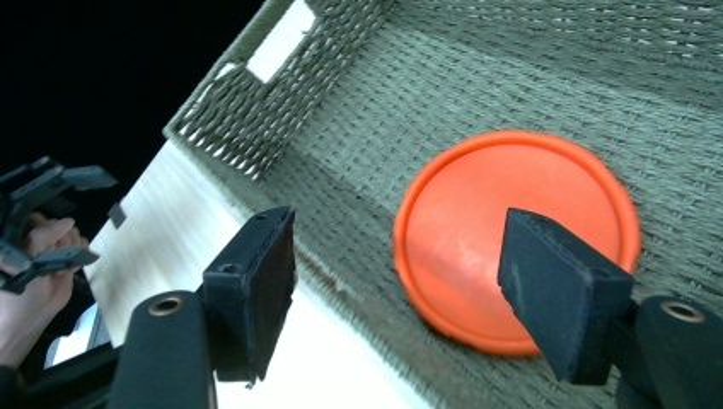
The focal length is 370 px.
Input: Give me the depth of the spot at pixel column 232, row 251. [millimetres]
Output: 76 millimetres
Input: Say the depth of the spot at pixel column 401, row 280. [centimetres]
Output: 26.2 centimetres
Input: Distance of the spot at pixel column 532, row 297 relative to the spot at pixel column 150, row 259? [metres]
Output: 0.477 metres
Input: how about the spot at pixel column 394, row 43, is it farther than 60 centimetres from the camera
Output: No
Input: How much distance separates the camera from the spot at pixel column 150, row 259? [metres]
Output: 0.454 metres
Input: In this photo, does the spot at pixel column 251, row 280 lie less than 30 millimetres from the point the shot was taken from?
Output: No
